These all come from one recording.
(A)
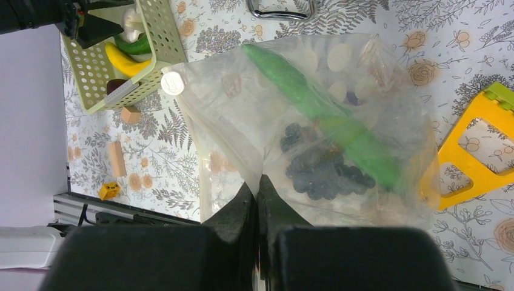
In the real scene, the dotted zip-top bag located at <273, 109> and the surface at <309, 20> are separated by 20 cm, point to point.
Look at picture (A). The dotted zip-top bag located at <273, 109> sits 23 cm from the camera.
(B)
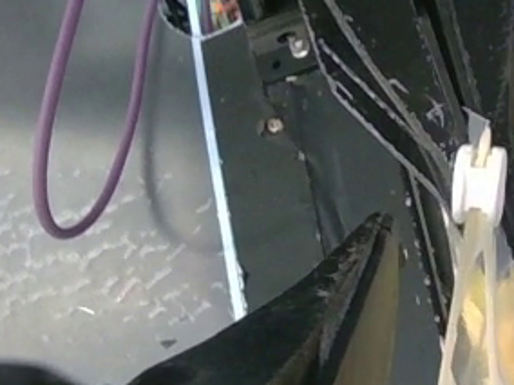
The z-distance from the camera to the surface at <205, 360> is 9 cm.
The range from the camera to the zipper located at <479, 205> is 18 cm.
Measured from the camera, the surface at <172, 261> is 55 cm away.
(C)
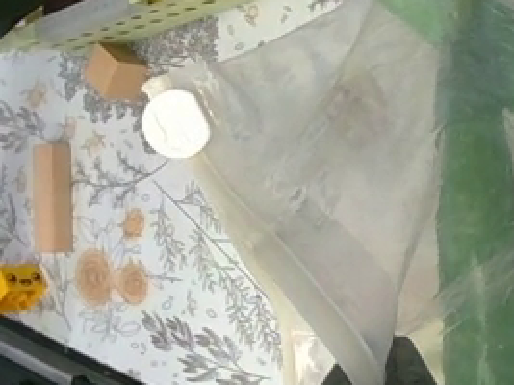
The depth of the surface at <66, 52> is 61 cm.
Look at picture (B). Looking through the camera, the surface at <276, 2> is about 22 cm away.
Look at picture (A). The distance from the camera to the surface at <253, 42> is 40 cm.
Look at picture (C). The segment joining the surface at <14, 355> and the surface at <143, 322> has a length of 14 cm.
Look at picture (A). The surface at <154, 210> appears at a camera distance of 54 cm.
